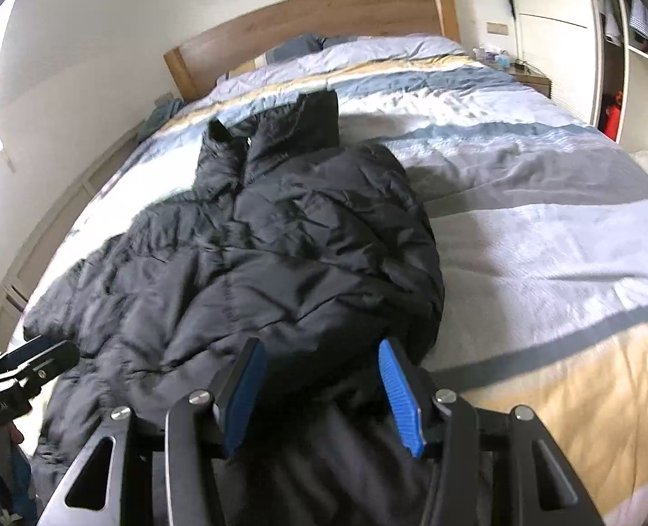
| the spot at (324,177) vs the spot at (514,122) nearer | The spot at (324,177). |
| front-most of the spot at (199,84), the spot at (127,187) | The spot at (127,187). |
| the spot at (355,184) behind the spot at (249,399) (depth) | 0.16 m. |
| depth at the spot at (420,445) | 0.06 m. |
